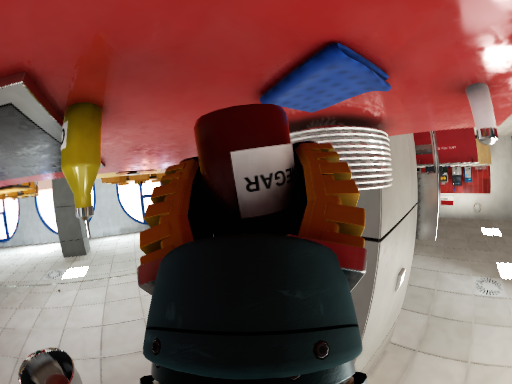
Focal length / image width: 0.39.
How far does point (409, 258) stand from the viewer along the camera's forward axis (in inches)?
37.02

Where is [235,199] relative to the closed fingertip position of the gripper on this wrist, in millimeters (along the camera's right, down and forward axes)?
(-6, 11, -30)

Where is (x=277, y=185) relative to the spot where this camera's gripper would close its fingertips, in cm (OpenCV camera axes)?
(1.3, 0.5, -2.9)

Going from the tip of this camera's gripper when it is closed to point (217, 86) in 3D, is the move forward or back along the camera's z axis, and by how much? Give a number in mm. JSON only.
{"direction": "forward", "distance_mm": 67}

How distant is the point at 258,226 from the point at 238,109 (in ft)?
0.174

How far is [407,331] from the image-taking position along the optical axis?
1.207m

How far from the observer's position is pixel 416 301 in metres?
1.590

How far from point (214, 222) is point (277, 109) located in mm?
65

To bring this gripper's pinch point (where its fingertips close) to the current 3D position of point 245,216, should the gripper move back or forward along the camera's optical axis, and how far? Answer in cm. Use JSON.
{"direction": "back", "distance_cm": 3.0}

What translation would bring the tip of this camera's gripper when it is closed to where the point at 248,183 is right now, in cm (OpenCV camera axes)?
(0.0, 0.4, -3.3)

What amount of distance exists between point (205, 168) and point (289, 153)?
41 millimetres

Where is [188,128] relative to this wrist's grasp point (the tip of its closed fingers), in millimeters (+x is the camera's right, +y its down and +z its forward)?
(-118, -106, 209)

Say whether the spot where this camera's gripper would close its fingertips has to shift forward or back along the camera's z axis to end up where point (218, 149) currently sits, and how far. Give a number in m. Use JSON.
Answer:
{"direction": "back", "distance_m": 0.034}

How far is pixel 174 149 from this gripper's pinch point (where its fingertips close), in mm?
457

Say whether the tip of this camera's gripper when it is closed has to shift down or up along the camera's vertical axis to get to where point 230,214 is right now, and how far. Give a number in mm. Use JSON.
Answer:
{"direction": "down", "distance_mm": 18}

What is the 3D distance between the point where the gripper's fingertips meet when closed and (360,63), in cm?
13.2

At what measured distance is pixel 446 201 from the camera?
14.277ft

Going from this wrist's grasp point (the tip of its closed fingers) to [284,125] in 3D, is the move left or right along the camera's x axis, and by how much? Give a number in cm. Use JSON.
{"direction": "right", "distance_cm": 1.7}

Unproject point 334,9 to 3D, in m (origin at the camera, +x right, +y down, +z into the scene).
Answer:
(0.048, -0.111, 0.076)

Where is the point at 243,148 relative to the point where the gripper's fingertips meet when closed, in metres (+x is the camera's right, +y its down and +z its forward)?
(-0.002, -0.011, -0.036)
